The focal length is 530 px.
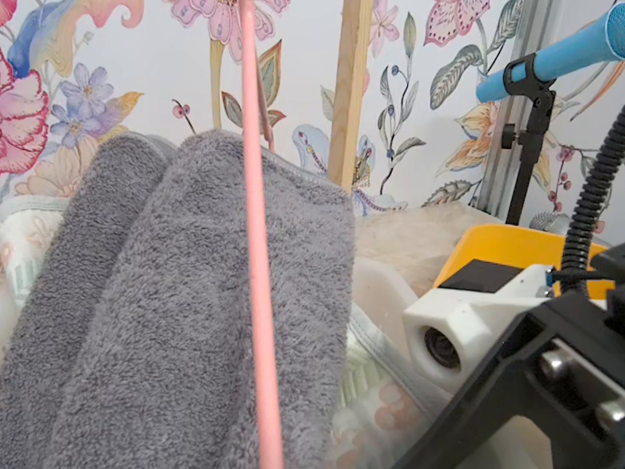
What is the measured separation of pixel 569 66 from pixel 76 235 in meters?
0.550

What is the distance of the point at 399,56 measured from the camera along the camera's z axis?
0.756 meters

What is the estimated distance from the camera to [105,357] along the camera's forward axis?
0.192 meters

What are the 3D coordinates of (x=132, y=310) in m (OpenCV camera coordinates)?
(-0.073, 0.029, 0.207)

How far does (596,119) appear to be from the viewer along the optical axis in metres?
0.803

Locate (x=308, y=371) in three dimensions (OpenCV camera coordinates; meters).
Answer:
(-0.002, 0.046, 0.186)

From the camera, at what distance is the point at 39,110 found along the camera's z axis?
0.529 meters

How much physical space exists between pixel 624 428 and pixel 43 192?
56.7 centimetres

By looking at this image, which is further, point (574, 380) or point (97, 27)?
point (97, 27)

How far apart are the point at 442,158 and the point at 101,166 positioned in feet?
2.149

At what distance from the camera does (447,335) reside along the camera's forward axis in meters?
0.203

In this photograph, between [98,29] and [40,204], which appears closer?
[40,204]

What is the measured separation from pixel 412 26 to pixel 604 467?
0.707 m

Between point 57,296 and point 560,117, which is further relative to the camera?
point 560,117

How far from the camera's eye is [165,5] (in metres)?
0.569

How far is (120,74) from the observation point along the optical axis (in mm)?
562

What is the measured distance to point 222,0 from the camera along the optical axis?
0.599 m
